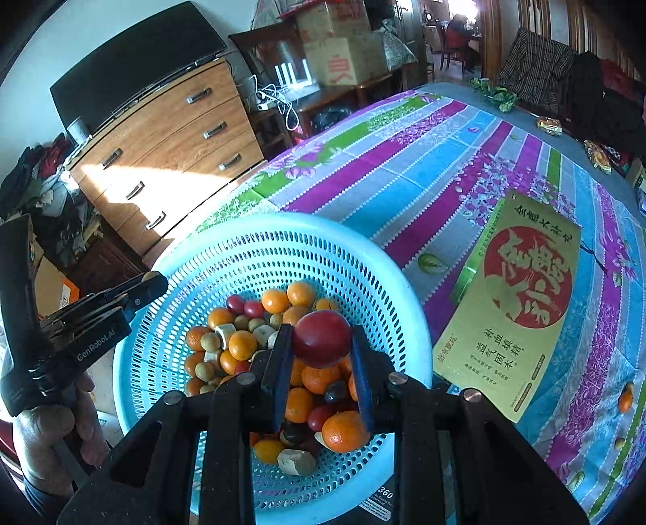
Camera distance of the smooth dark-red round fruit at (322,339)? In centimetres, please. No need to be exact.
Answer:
11
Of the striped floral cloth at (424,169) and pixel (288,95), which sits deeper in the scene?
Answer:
pixel (288,95)
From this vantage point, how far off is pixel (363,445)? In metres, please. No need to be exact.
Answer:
0.18
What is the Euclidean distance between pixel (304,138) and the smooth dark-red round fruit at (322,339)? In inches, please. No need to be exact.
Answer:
50
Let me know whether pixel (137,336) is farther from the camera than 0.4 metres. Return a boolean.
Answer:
False
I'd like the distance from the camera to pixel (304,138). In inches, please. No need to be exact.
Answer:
46
